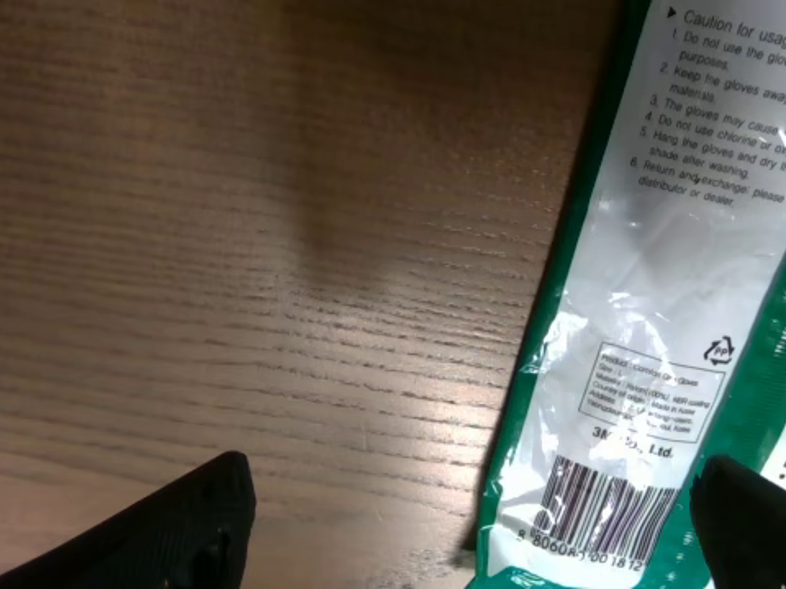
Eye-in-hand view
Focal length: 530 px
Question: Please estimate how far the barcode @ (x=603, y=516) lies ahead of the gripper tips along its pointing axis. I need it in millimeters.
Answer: 38 mm forward.

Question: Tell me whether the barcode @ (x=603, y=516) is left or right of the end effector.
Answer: I'd say right.

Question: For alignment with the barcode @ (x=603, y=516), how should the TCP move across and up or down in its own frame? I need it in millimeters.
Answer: Shift 39 mm right and 52 mm down.

